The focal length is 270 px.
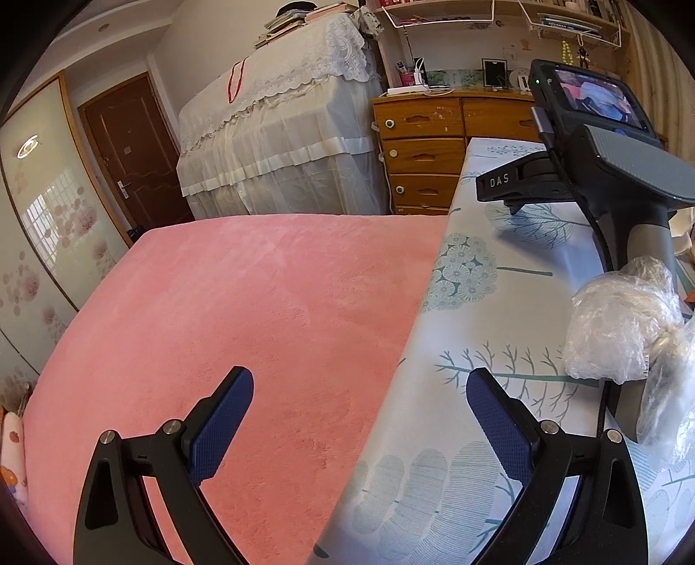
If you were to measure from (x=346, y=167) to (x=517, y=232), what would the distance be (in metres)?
0.960

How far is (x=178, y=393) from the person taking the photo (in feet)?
0.993

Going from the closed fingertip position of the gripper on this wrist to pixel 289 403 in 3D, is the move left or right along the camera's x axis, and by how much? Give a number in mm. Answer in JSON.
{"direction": "left", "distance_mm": 75}

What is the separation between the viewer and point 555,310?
12.9 centimetres

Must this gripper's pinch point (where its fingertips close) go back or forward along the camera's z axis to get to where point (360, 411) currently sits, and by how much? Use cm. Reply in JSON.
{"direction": "forward", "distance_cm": 11.3}

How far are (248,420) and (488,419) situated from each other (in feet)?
0.868

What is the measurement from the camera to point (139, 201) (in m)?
1.932

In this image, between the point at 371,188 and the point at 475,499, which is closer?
the point at 475,499

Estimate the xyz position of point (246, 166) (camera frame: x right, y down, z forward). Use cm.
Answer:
(-56.3, -65.5, 115.2)

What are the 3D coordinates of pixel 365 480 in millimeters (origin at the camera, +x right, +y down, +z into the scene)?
(3, 80, 97)

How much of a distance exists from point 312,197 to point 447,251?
1112mm

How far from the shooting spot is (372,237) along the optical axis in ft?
1.473

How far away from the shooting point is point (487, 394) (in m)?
0.083

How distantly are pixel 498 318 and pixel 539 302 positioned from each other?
0.032 metres

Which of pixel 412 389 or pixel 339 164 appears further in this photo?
pixel 339 164

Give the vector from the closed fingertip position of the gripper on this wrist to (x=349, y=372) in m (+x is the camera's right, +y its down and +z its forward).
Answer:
(-0.009, 0.047, 0.149)

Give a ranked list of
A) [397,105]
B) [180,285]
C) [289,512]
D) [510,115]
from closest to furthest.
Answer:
1. [289,512]
2. [180,285]
3. [510,115]
4. [397,105]

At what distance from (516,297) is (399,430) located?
4.15 inches

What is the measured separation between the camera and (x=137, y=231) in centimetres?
182.1

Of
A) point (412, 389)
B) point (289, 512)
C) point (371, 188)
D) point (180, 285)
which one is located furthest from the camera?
point (371, 188)

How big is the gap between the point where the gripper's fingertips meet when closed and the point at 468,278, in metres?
0.093

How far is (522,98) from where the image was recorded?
55.3cm

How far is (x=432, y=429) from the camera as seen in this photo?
0.107 meters

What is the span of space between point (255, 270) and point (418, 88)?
920mm

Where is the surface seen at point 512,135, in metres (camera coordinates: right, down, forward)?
(0.530, -0.552, 0.680)

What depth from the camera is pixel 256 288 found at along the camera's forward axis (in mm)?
430

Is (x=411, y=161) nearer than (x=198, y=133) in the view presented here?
Yes
